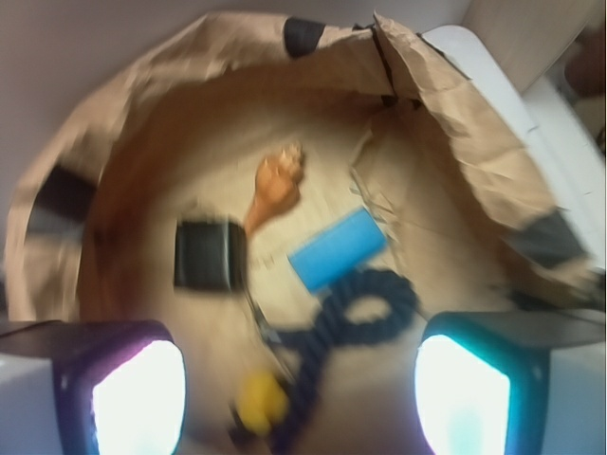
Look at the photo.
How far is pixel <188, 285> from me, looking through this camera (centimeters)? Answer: 19.6 centimeters
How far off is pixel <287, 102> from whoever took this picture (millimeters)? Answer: 219 millimeters
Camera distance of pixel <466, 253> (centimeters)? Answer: 20.1 centimeters
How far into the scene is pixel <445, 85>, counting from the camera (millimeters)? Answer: 116 millimeters
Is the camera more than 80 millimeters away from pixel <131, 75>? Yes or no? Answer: yes
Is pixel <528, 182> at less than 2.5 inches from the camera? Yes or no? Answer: no
